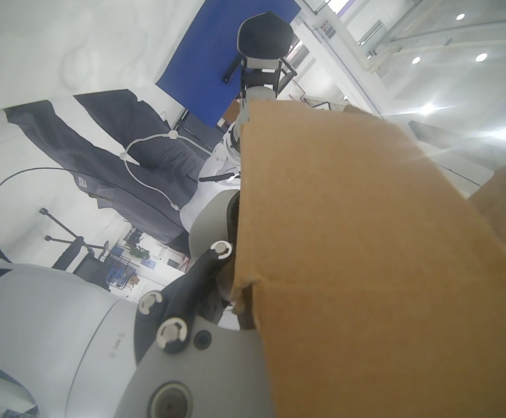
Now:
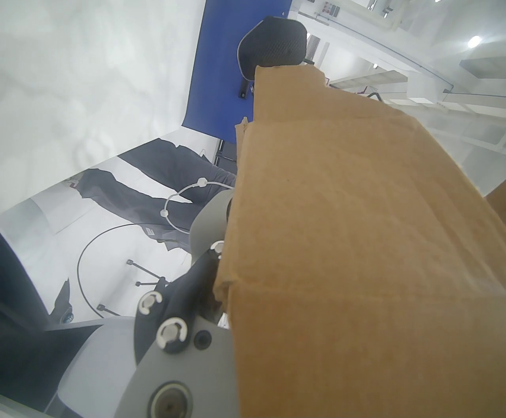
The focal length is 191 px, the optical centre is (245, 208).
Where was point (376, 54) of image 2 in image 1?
[349, 88]
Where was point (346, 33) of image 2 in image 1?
[332, 58]
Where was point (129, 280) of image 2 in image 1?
[38, 231]
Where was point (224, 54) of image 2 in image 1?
[220, 33]
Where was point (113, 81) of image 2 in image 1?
[106, 20]
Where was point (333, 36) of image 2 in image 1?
[321, 54]
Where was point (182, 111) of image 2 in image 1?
[161, 69]
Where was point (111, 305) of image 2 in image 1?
[11, 254]
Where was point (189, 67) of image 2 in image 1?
[182, 30]
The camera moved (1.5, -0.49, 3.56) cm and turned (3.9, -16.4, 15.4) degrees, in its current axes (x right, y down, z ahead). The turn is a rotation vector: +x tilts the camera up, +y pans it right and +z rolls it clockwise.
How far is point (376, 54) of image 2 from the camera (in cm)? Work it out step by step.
In image 1: (349, 88)
Lens distortion: too large to triangulate
Estimated depth ≈ 482.1 cm
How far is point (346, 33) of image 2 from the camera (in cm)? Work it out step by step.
In image 1: (332, 58)
Lens distortion: too large to triangulate
Estimated depth ≈ 467.6 cm
